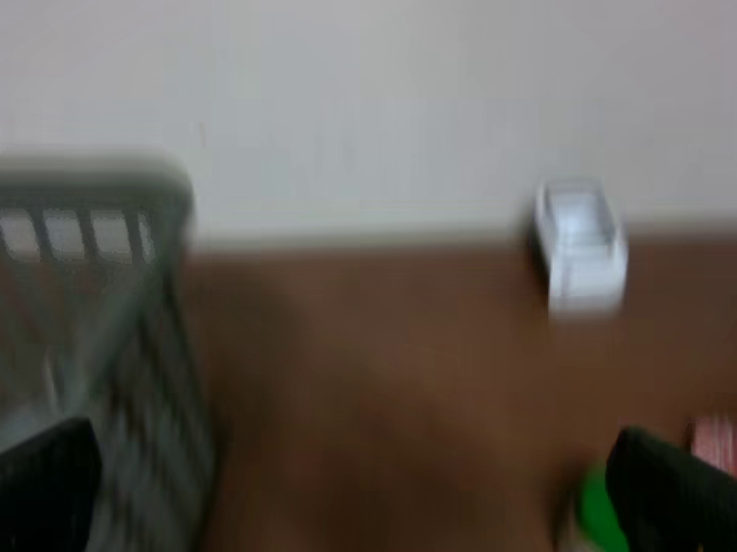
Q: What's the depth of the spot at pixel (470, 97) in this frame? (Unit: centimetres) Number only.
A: 57.1
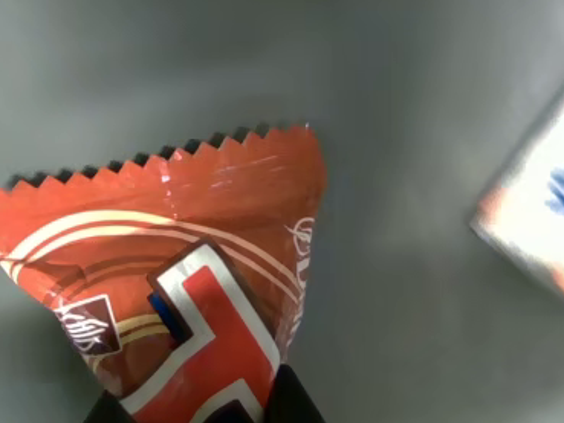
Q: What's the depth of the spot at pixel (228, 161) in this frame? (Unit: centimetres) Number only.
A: 7.9
